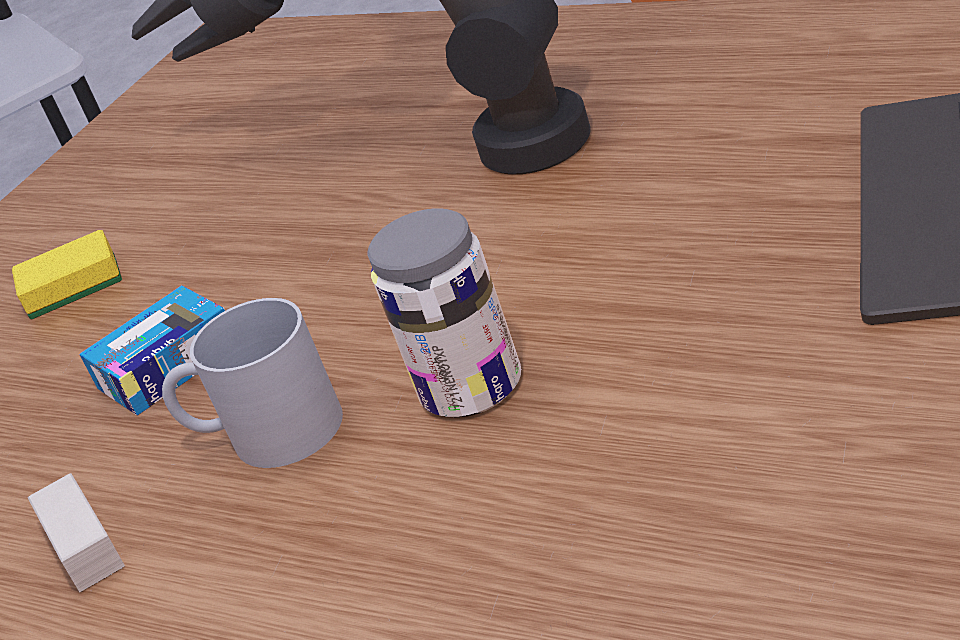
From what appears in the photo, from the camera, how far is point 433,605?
1050mm

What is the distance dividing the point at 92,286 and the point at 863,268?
73.7cm

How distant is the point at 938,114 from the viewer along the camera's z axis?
4.390 feet

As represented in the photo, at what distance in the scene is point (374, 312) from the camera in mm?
1359

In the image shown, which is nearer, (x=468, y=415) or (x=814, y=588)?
(x=814, y=588)

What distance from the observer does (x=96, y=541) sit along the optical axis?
1153 mm

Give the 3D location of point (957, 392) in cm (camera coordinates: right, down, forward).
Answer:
(32.2, 4.9, 107.4)

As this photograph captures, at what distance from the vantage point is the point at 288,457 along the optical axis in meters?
1.216

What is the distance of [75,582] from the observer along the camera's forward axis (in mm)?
1158

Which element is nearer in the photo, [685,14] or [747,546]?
[747,546]

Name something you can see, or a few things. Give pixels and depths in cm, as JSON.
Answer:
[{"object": "jar", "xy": [444, 312], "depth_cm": 114.4}, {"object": "box", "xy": [149, 349], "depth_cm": 133.5}]

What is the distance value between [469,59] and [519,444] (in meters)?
0.419

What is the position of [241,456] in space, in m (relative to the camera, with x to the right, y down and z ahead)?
(-0.185, 0.106, 1.235)

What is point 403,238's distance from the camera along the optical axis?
115.8cm

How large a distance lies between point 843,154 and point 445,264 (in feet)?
1.356

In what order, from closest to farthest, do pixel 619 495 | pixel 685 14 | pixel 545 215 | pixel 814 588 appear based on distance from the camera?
pixel 814 588
pixel 619 495
pixel 545 215
pixel 685 14

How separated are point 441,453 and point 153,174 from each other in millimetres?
665

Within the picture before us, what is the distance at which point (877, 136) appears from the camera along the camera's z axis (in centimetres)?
133.7
